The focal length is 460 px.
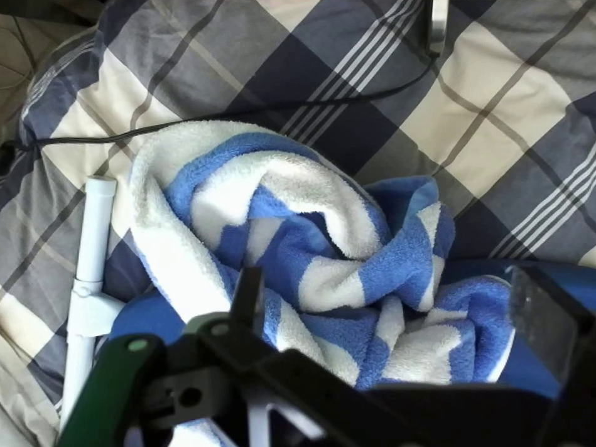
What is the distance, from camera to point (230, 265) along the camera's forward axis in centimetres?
46.6

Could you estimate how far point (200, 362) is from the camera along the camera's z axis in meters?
0.11

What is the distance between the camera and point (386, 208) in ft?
1.53

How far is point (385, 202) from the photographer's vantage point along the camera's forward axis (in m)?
0.47

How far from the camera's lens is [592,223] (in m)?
0.56

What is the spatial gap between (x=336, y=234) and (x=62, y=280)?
35.3 cm

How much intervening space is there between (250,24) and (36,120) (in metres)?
0.30

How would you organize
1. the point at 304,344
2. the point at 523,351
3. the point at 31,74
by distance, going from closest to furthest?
the point at 304,344
the point at 523,351
the point at 31,74

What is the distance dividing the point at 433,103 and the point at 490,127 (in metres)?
0.07

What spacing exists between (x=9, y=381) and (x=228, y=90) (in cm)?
44.9

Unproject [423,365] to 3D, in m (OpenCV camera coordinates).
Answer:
(0.114, 0.129, 0.416)

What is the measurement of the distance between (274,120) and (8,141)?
0.40 meters

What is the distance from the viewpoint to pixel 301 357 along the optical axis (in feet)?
0.32

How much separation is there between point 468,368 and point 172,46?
46.2 centimetres

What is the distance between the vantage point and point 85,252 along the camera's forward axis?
1.801ft

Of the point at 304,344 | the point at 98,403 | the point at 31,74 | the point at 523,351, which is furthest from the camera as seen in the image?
the point at 31,74

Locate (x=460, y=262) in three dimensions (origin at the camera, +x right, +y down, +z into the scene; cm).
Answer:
(19.6, 4.7, 55.4)

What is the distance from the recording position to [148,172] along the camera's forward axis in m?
0.43

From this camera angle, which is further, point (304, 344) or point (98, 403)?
point (304, 344)

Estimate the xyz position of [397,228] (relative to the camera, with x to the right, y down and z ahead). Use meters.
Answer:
(0.096, 0.005, 0.442)

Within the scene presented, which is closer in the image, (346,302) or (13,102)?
(346,302)

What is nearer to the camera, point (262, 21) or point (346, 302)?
point (346, 302)

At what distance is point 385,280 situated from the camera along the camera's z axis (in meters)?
0.41
